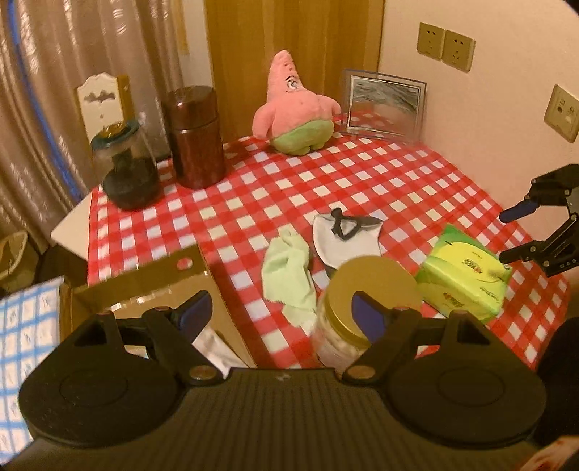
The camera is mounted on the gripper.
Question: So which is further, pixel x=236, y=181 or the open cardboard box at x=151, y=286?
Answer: Pixel x=236, y=181.

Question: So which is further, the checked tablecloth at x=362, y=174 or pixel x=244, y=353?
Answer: The checked tablecloth at x=362, y=174.

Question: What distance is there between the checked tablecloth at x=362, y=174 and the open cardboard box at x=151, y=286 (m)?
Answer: ~0.473 m.

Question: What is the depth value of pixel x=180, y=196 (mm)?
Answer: ~533 mm.

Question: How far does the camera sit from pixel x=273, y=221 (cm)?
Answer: ~48.8 cm.

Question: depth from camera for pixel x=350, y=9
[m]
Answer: ~0.532 m.

